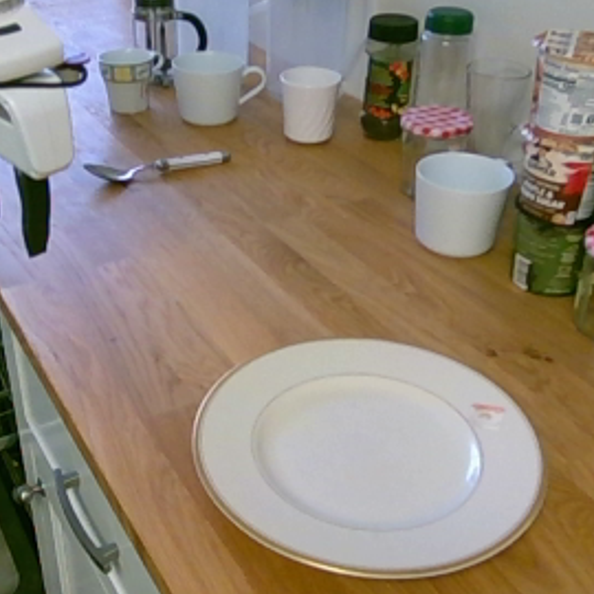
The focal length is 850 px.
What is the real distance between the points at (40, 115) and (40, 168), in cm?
4.1
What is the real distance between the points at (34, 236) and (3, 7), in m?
0.193
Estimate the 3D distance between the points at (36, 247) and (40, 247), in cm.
0.5
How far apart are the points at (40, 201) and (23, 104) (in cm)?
10.9
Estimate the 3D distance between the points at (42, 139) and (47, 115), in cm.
1.9
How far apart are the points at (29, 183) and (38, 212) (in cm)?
3.3
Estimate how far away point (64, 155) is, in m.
0.667
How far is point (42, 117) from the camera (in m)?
0.644
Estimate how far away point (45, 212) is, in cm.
73.3
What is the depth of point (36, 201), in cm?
71.8
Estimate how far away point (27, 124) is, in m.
0.637
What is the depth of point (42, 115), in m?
0.643
